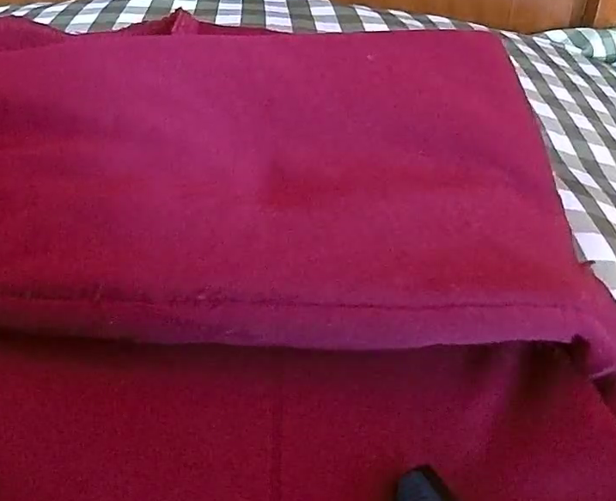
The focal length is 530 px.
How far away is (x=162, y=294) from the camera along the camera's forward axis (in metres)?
0.117

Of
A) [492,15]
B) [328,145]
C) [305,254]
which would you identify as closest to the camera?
[305,254]

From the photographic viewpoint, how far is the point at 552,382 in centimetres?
13.3

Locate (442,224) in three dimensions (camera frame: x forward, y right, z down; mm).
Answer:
(146, 38, -8)

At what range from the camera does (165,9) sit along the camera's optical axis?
0.322m

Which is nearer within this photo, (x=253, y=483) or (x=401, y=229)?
(x=253, y=483)

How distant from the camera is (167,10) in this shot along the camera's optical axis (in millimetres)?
319

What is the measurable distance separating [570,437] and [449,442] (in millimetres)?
36

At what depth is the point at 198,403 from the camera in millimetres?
114

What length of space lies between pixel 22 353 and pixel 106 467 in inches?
1.49

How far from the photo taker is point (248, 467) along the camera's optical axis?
106mm

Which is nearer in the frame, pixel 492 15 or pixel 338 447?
pixel 338 447

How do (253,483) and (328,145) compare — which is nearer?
(253,483)

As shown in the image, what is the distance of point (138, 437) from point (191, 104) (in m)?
0.109

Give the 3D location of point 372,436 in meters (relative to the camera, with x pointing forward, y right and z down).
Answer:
(0.116, 0.016, 0.041)

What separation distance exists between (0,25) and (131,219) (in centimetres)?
18.3

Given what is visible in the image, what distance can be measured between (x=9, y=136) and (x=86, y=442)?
0.109m

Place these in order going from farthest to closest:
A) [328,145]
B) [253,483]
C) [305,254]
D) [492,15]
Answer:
[492,15] → [328,145] → [305,254] → [253,483]

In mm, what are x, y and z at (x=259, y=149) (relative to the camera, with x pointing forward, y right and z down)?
(161, -14, -31)

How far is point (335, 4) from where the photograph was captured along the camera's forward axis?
0.349 metres

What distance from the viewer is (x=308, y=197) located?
14.8 cm

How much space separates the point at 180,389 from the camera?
4.54 inches
